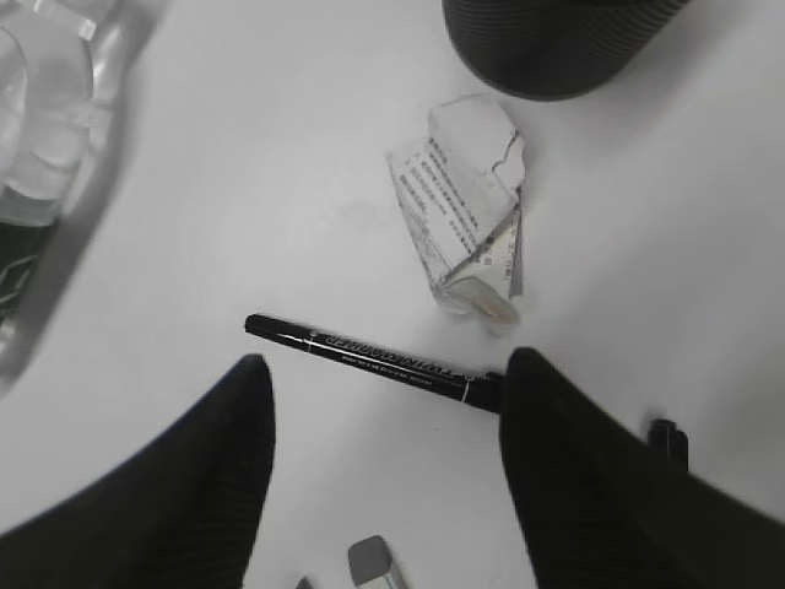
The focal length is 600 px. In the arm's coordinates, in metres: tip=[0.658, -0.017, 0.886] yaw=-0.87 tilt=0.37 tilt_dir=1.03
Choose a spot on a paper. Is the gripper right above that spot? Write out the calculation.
Paper: pixel (466, 209)
Where the gripper would land: (420, 312)
Gap right in the picture ≈ 0.017 m
Gap up in the picture ≈ 0.040 m
Picture right, in the arm's axes = (cos(yaw), sin(yaw)) = (cos(-0.87), sin(-0.87)) = (0.645, -0.764)
Picture up, in the arm's axes = (-sin(yaw), cos(yaw)) = (0.764, 0.645)
Move = gap right * picture right + gap up * picture up = 0.017 * (0.645, -0.764) + 0.040 * (0.764, 0.645) = (0.042, 0.013) m
Target = tip + move = (0.658, -0.017) + (0.042, 0.013) = (0.700, -0.004) m
Length of the move = sqrt(0.042^2 + 0.013^2) = 0.044 m
Lined up (within 0.02 m)? 0.044 >= 0.02, so no
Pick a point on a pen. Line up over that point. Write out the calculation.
Pen: pixel (369, 356)
Where the gripper would land: (420, 312)
Gap right in the picture ≈ -0.019 m
Gap up in the picture ≈ -0.017 m
Picture right, in the arm's axes = (cos(yaw), sin(yaw)) = (cos(-0.87), sin(-0.87)) = (0.645, -0.764)
Picture up, in the arm's axes = (-sin(yaw), cos(yaw)) = (0.764, 0.645)
Move = gap right * picture right + gap up * picture up = -0.019 * (0.645, -0.764) + (-0.017) * (0.764, 0.645) = (-0.025, 0.004) m
Target = tip + move = (0.658, -0.017) + (-0.025, 0.004) = (0.633, -0.013) m
Length of the move = sqrt((-0.025)^2 + 0.004^2) = 0.025 m
Lined up before moving (within 0.02 m)? 0.025 >= 0.02, so no
